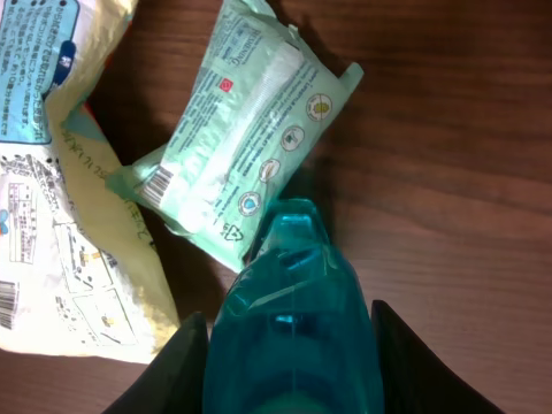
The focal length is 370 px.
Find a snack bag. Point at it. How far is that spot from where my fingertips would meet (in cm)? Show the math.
Where the fingertips would meet: pixel (275, 342), depth ≈ 9.5 cm
Snack bag: pixel (268, 99), depth ≈ 16.9 cm
Ahead = object depth - fingertip depth = 16.9 - 9.5 = 7.4 cm
Right of the fingertips ≈ -0.3 cm
Down from the fingertips ≈ -8.3 cm
Total distance = √(ahead² + right² + down²) = √(7.4² + (-0.3)² + (-8.3)²) = 11.1 cm
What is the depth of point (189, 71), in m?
0.20
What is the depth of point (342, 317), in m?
0.07
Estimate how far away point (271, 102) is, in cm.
16.9
